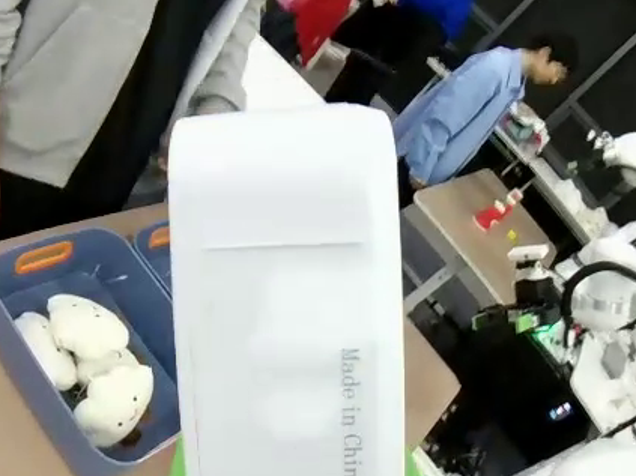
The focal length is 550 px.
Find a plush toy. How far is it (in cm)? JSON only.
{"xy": [113, 404], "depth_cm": 55.3}
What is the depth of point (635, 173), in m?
1.740
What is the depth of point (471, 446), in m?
2.453
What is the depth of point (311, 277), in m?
0.100
